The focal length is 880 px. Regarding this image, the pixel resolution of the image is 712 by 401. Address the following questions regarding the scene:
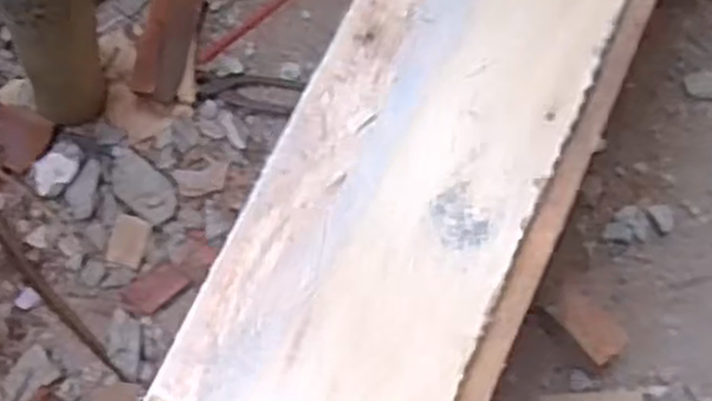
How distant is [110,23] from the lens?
3.123ft

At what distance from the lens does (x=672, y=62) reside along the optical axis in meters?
1.045

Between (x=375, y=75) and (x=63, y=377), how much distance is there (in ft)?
1.803

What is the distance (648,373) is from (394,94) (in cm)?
60.1

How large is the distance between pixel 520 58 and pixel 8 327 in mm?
621

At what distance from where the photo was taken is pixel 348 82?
0.516 metres

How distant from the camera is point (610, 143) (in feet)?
3.367

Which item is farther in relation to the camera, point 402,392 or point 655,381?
point 655,381

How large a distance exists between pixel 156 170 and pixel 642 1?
0.543 meters

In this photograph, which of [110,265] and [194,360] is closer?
[194,360]

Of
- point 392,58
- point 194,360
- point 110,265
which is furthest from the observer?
point 110,265

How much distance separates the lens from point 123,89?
940 millimetres

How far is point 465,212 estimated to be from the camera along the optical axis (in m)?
0.525

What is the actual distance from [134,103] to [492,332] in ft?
1.818

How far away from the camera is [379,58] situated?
52.3cm

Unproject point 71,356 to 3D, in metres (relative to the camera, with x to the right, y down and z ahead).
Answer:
(-0.297, 0.164, 0.901)

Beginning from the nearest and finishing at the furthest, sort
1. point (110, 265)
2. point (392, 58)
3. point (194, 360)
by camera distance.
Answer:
point (194, 360) < point (392, 58) < point (110, 265)

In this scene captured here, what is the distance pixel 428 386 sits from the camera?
1.661 ft

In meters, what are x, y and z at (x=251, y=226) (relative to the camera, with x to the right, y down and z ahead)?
(-0.059, 0.014, 0.489)

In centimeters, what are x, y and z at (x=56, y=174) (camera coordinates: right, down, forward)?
(-32.4, -2.7, 91.7)

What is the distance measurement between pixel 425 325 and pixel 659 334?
571 millimetres

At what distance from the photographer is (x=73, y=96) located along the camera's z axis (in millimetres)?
783

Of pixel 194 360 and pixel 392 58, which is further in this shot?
pixel 392 58
